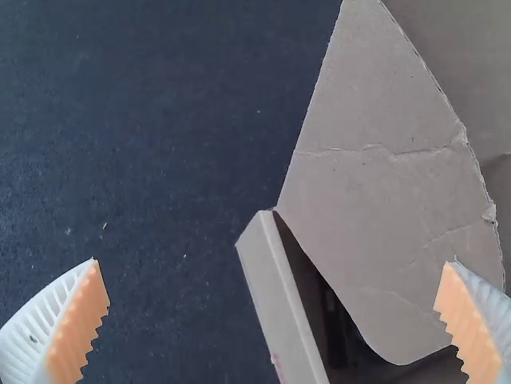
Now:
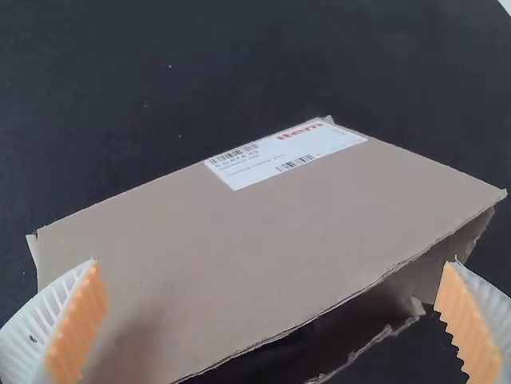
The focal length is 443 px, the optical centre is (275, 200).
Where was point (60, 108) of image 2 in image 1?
[242, 93]
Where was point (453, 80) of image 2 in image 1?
out of view
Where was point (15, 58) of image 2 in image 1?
[185, 28]
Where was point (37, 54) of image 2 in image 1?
[212, 32]
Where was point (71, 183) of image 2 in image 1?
[253, 172]
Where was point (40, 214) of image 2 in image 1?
[214, 197]
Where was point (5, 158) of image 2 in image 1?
[173, 129]
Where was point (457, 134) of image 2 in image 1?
out of view
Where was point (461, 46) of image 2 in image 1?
out of view
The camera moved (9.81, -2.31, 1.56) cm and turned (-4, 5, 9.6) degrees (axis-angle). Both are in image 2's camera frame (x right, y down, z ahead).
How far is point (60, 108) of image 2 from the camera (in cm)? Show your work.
Same point in image 1: (242, 93)
Lens distortion: too large to triangulate
Estimated depth ≈ 29.3 cm
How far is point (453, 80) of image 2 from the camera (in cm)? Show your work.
Same point in image 1: out of view, so can't triangulate
Estimated depth ≈ 40.3 cm
